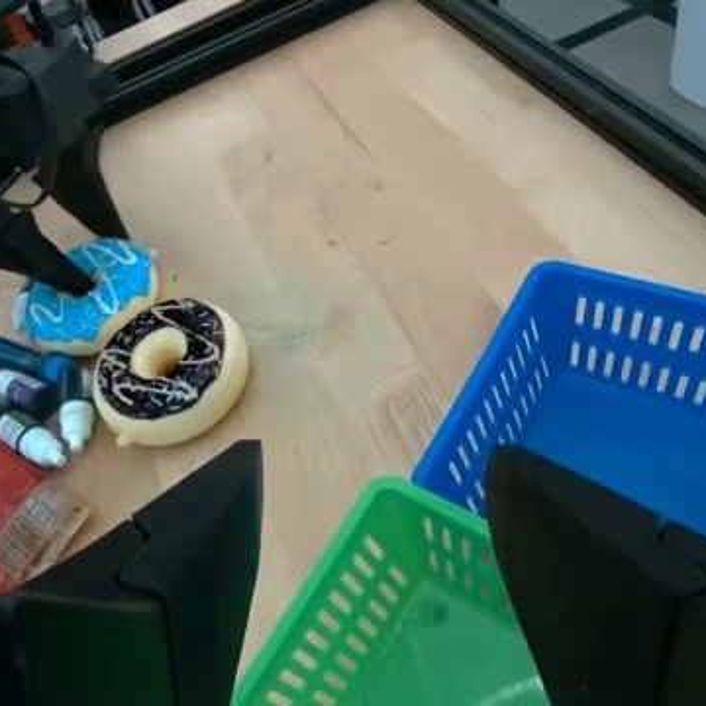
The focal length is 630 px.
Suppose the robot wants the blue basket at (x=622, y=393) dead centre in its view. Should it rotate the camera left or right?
right
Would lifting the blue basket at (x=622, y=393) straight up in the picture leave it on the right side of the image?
yes
